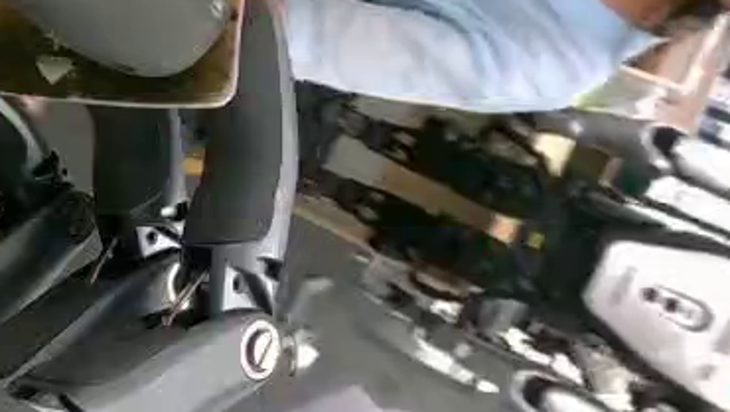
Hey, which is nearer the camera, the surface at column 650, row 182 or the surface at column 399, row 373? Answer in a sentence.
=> Of the surface at column 650, row 182 and the surface at column 399, row 373, the camera is closer to the surface at column 650, row 182.
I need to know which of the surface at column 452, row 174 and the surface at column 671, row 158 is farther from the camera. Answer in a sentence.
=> Of the pair the surface at column 452, row 174 and the surface at column 671, row 158, the one farther out is the surface at column 452, row 174.
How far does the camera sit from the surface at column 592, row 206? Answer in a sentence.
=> The camera sees the surface at column 592, row 206 at a depth of 6.2 feet.
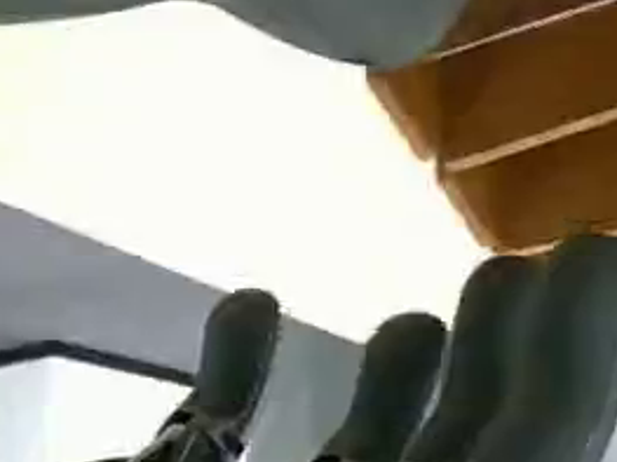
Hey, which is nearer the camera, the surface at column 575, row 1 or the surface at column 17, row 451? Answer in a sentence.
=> Of the surface at column 575, row 1 and the surface at column 17, row 451, the camera is closer to the surface at column 575, row 1.
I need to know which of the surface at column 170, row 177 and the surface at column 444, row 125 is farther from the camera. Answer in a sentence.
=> Of the pair the surface at column 170, row 177 and the surface at column 444, row 125, the one farther out is the surface at column 170, row 177.
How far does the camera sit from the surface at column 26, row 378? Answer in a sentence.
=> The camera sees the surface at column 26, row 378 at a depth of 9.5 feet.
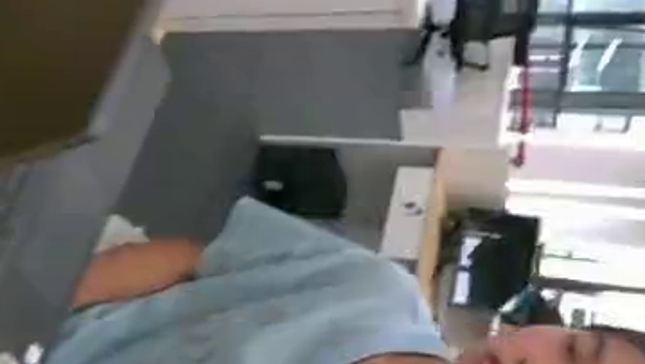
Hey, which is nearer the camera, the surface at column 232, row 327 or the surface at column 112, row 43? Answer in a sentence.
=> Of the surface at column 232, row 327 and the surface at column 112, row 43, the camera is closer to the surface at column 112, row 43.
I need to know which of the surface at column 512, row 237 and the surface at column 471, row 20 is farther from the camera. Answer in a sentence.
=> Of the pair the surface at column 512, row 237 and the surface at column 471, row 20, the one farther out is the surface at column 471, row 20.
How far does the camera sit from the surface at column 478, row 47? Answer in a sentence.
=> The camera sees the surface at column 478, row 47 at a depth of 13.9 feet.
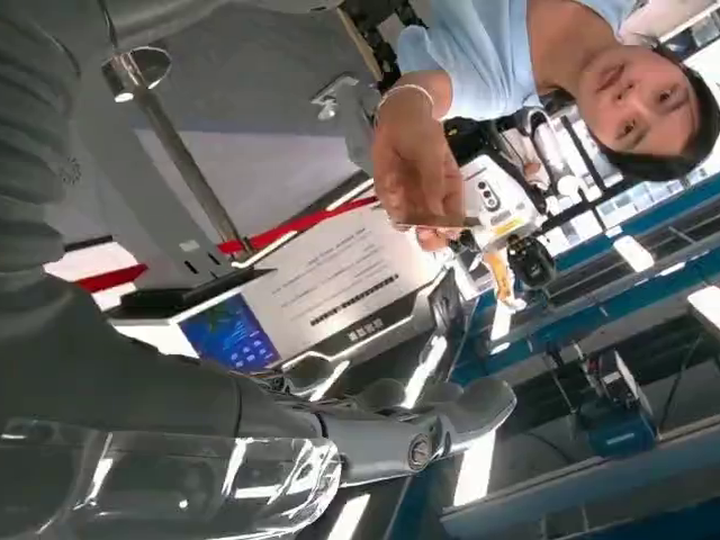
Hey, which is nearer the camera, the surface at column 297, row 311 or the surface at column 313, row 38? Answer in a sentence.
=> Of the surface at column 297, row 311 and the surface at column 313, row 38, the camera is closer to the surface at column 313, row 38.
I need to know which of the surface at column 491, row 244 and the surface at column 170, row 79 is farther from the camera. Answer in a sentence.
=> Of the pair the surface at column 491, row 244 and the surface at column 170, row 79, the one farther out is the surface at column 170, row 79.
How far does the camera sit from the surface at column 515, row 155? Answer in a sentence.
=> The camera sees the surface at column 515, row 155 at a depth of 6.3 feet.
